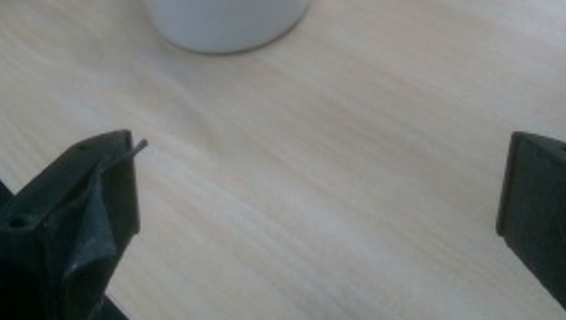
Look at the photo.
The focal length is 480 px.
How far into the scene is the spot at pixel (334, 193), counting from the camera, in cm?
16.7
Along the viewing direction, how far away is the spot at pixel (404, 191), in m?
0.165
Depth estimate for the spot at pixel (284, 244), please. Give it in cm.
15.6
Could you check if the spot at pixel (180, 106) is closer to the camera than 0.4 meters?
Yes
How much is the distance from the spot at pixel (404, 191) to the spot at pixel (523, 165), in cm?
7.6
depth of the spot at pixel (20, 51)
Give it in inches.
8.8
